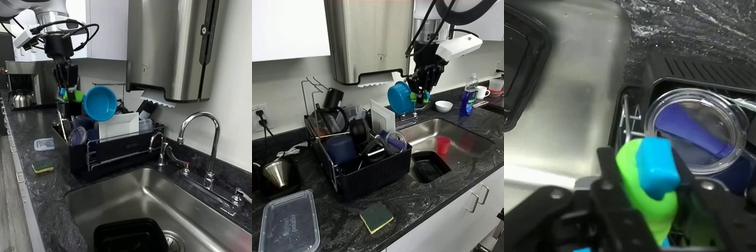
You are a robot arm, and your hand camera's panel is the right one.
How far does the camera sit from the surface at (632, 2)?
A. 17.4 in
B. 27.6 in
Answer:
A
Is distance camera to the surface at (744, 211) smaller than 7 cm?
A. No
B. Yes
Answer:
A
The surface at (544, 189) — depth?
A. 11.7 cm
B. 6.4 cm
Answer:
A
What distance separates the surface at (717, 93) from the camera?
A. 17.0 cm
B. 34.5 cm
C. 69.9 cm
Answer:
B
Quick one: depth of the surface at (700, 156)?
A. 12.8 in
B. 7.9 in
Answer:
A
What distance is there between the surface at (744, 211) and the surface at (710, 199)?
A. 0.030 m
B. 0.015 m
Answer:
B
